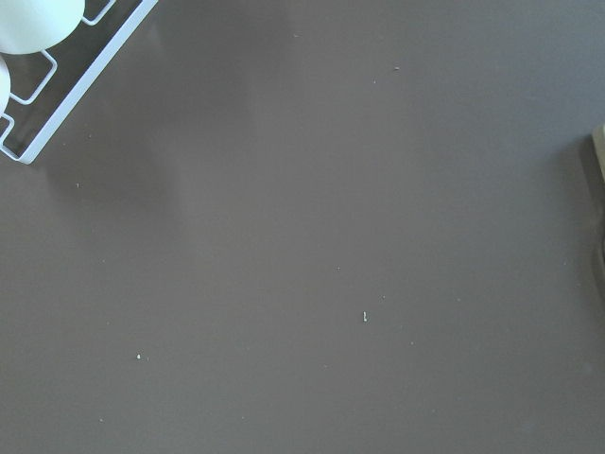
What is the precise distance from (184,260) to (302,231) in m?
0.099

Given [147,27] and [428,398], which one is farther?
[147,27]

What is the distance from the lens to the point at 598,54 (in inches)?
14.26

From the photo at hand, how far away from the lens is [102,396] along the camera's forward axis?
0.353m

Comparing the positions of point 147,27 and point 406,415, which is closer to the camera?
point 406,415

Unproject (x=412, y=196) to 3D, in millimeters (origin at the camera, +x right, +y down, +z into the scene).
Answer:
(89, -27, 357)

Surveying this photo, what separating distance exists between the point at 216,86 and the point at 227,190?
89mm

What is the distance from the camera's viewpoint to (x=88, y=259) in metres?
0.362

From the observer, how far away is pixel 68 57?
0.369m

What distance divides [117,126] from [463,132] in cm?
28.8

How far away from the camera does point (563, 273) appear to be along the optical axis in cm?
34.9

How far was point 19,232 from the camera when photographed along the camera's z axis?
0.366 m

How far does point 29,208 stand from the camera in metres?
0.367

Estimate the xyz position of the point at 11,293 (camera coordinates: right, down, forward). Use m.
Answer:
(-0.240, 0.053, 0.362)

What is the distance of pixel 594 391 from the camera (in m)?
0.341

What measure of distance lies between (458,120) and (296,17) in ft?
0.529

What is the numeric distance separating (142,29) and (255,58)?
10.1 centimetres

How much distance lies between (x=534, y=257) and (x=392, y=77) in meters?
0.186

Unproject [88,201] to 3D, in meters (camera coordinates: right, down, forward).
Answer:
(-0.178, -0.023, 0.366)

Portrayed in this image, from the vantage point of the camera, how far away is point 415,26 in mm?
369
